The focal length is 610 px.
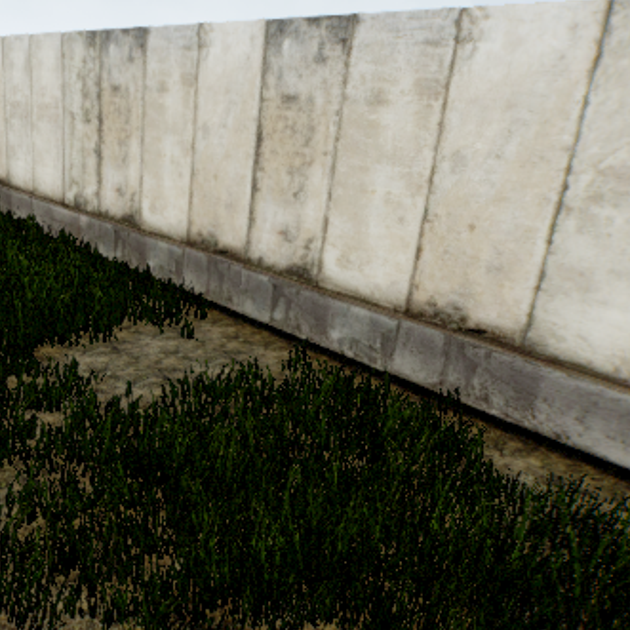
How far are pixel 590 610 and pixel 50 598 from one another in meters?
3.13

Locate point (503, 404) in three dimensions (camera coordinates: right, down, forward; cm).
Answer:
(177, 87, 619)

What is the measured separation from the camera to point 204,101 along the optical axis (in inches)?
322

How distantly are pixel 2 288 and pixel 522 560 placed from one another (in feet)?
22.1

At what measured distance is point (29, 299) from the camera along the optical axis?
23.1ft

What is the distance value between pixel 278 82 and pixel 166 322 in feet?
10.9

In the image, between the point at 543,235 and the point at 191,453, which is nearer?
the point at 191,453

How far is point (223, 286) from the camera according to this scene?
8.44m

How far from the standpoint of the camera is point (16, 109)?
456 inches

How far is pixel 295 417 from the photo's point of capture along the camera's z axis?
5.55 m

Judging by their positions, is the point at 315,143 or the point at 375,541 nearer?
the point at 375,541

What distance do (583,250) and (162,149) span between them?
19.4 feet

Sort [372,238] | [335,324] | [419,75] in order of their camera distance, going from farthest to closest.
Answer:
[335,324] > [372,238] > [419,75]

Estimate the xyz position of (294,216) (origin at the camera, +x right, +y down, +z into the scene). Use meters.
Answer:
(-0.29, -1.21, 7.50)

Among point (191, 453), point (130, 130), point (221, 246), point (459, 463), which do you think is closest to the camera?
point (191, 453)

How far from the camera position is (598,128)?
538 cm

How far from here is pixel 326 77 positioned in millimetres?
6910

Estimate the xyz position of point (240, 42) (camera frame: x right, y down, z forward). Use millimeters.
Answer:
(-954, -3385, 7610)

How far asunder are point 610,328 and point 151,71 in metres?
6.89

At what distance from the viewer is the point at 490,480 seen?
193 inches

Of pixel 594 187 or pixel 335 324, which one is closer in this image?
pixel 594 187

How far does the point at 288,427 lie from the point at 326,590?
184cm

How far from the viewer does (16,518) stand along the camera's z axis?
3709 mm
